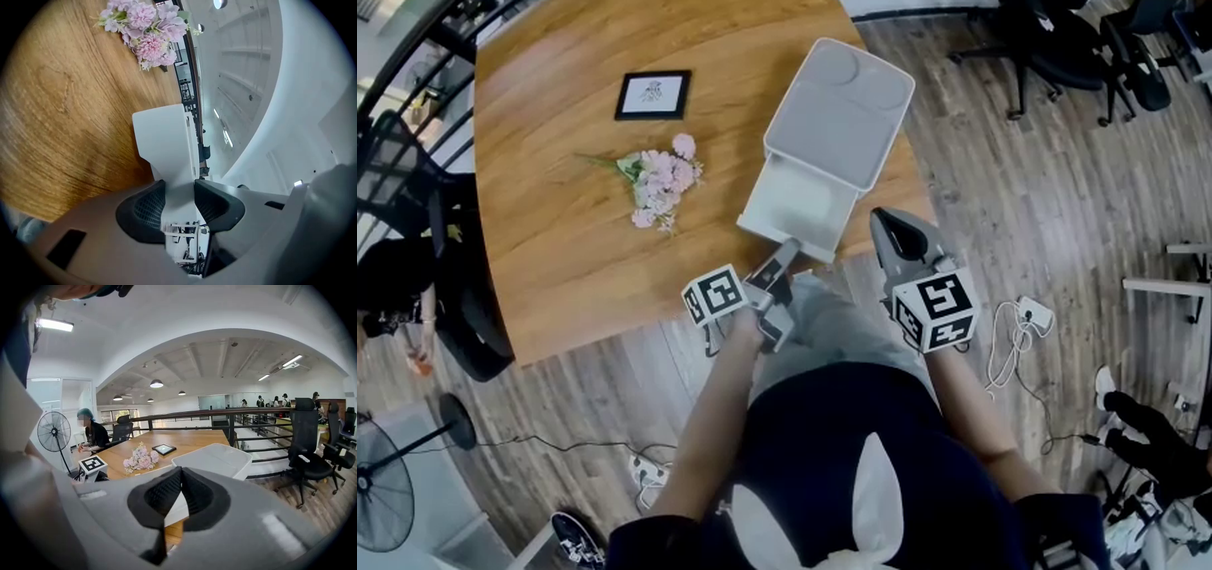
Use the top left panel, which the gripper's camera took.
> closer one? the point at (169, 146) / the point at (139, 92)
the point at (169, 146)
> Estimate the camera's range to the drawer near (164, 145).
0.094 meters
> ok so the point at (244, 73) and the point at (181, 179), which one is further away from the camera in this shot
the point at (244, 73)
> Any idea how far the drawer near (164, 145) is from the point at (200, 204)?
0.079 meters
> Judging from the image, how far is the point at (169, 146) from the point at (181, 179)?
0.041 meters
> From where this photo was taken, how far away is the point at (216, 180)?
4.522 meters
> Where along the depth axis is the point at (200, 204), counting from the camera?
0.079 meters
